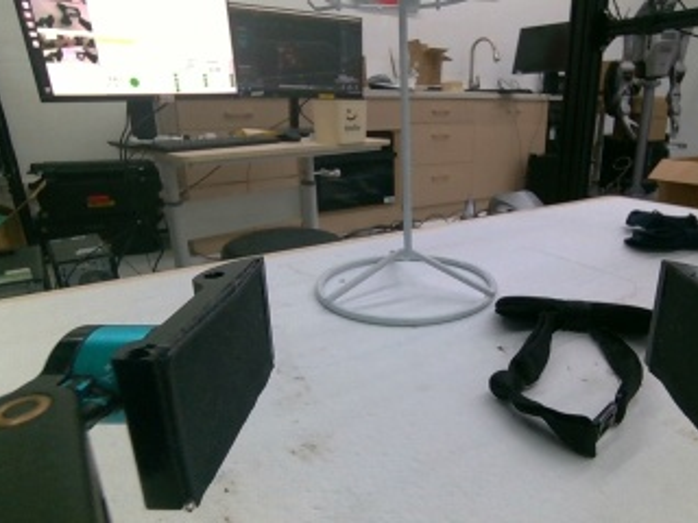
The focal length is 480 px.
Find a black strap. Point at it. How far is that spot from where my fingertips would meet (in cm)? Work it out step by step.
Where the fingertips would meet: at (452, 292), depth ≈ 11.4 cm
Black strap: at (583, 317), depth ≈ 29.0 cm
Ahead = object depth − fingertip depth = 29.0 − 11.4 = 17.6 cm
Right of the fingertips ≈ 9.5 cm
Down from the fingertips ≈ 2.7 cm
Total distance = √(ahead² + right² + down²) = √(17.6² + 9.5² + 2.7²) = 20.2 cm
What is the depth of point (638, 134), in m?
3.407
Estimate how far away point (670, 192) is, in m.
2.184
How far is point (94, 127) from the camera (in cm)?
256.9
